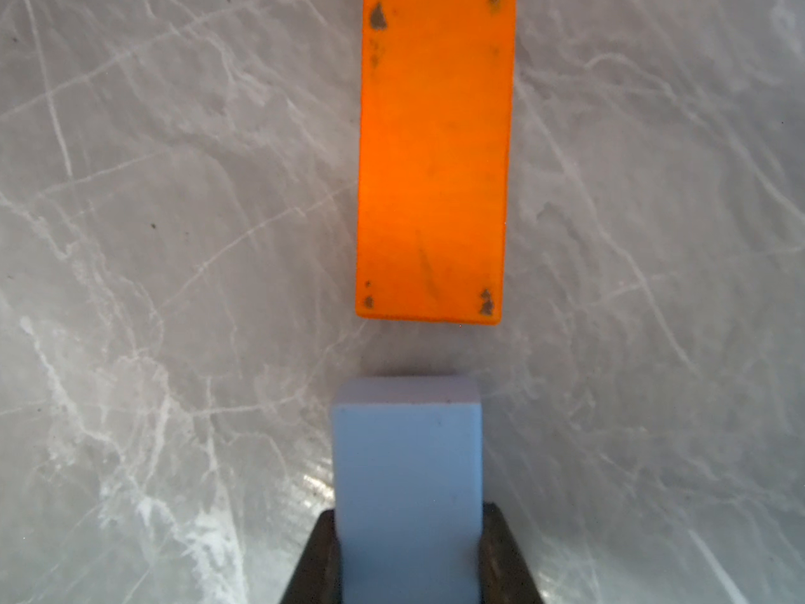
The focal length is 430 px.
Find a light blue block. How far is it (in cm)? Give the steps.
Location: (405, 423)
Edge pixels: (337, 529), (481, 528)
Apparent size = sqrt((481 - 337)^2 + (529 - 528)^2) = 144 px
Physical size ≈ 2.8 cm
Depth = focal length * physical size / apparent size = 430 * 2.8 / 144 = 8.4 cm
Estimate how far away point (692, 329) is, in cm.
9.3
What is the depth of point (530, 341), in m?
0.096
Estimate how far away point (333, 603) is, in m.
0.077
